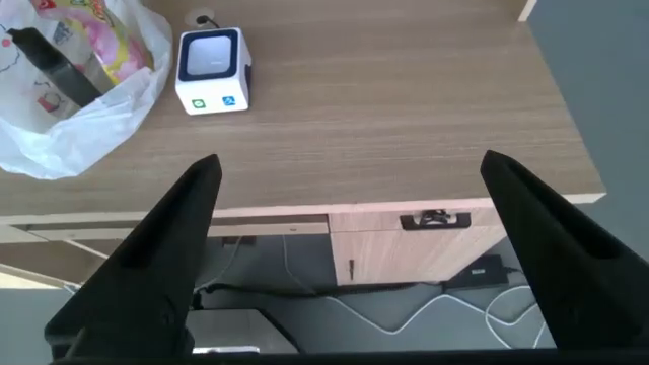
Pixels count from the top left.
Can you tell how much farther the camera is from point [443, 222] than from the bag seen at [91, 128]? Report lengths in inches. 2.7
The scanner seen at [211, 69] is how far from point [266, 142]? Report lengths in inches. 5.1
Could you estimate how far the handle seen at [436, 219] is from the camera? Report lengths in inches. 19.3
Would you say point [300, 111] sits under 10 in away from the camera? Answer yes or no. no
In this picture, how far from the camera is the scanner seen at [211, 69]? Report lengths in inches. 18.3
